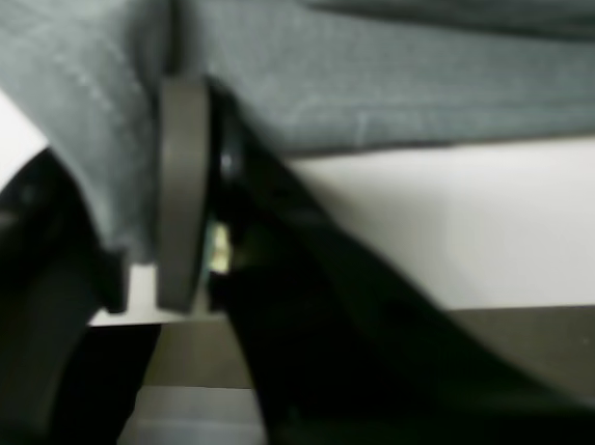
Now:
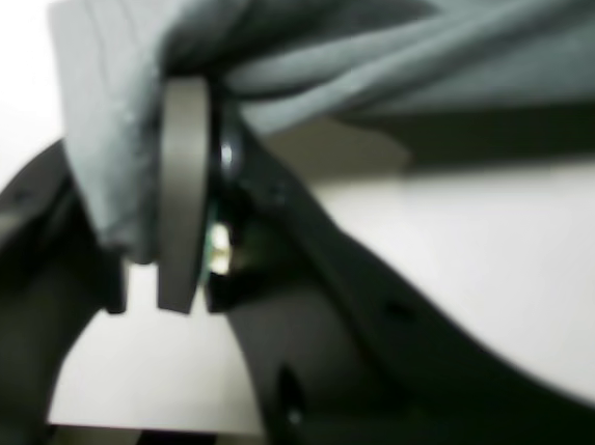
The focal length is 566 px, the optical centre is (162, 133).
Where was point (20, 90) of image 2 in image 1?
out of view
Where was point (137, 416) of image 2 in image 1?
hidden
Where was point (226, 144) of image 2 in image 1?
on the gripper
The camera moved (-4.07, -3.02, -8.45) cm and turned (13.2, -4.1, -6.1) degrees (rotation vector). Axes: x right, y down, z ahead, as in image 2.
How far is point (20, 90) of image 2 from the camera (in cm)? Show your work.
In image 1: out of view, so can't triangulate
Depth ~ 23.2 cm
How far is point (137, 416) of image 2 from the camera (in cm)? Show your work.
In image 1: hidden, so can't triangulate
Depth ~ 27.0 cm
